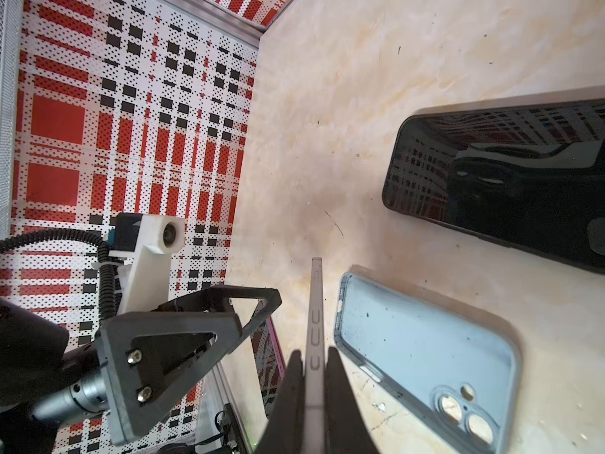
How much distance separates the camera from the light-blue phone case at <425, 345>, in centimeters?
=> ~18.7 centimeters
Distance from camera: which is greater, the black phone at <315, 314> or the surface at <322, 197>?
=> the surface at <322, 197>
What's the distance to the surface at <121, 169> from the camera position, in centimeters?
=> ~54.9 centimeters
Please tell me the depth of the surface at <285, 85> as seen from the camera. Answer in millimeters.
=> ~435 millimeters
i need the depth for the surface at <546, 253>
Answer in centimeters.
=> ~12.6 centimeters
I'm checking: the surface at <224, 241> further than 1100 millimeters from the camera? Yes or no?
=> no
